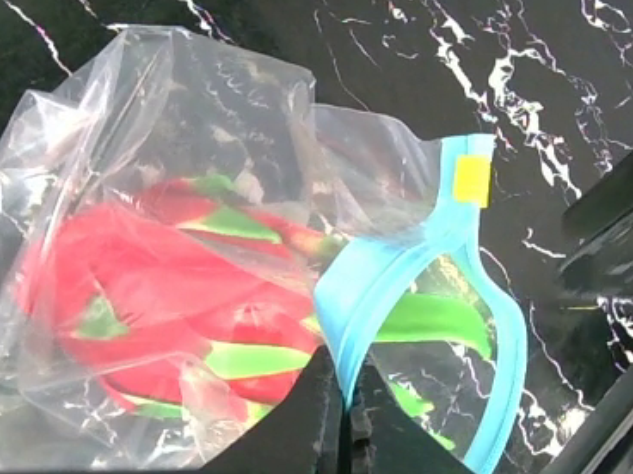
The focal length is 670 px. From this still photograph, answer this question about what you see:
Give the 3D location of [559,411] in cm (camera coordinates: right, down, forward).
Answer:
(15.6, 11.2, 41.5)

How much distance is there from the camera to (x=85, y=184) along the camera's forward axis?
1.089 feet

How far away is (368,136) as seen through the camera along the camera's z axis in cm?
37.3

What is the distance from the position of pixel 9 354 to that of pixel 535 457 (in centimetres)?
30.7

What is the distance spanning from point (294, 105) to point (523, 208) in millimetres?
157

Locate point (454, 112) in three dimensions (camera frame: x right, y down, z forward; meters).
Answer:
(0.082, -0.073, 0.396)

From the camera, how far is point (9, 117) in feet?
1.038

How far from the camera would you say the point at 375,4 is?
0.381 m

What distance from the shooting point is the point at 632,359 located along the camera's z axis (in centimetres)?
43.7

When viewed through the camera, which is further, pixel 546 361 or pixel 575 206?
pixel 546 361

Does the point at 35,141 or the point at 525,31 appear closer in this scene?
the point at 35,141

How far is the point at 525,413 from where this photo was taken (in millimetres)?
406

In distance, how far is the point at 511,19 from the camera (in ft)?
1.352

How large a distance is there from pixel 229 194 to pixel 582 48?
25.2 centimetres

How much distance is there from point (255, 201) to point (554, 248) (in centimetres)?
19.6

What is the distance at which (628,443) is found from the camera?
17.01 inches

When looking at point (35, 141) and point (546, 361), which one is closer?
point (35, 141)
